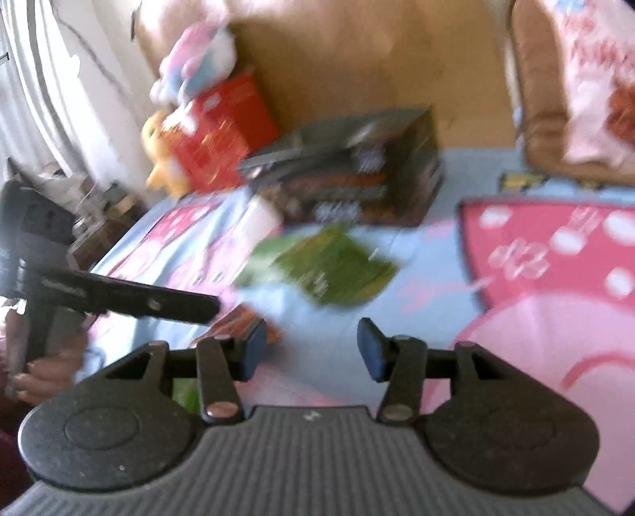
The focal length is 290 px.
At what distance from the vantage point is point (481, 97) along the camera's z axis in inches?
12.78

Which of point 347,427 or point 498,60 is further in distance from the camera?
point 498,60

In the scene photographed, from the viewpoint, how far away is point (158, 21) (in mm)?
461

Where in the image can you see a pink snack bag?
[595, 79]

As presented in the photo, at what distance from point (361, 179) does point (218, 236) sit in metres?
0.224

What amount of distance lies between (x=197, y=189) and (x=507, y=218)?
0.580m

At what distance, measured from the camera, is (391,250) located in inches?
9.25

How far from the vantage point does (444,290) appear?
182 millimetres

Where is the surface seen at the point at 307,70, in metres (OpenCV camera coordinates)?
(-0.002, -0.309, 0.430)

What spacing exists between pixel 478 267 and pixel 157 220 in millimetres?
614

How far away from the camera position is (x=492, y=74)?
11.42 inches

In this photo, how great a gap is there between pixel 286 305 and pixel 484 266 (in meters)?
0.152

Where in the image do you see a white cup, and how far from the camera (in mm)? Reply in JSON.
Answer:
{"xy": [258, 222], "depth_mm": 333}

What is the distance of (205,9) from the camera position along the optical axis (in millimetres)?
407

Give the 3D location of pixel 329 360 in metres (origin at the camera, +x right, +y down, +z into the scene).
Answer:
(0.013, 0.065, 0.176)

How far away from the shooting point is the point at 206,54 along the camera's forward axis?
383 mm

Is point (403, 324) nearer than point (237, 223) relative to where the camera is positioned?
Yes

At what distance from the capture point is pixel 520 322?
137mm

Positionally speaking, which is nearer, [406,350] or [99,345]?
[406,350]
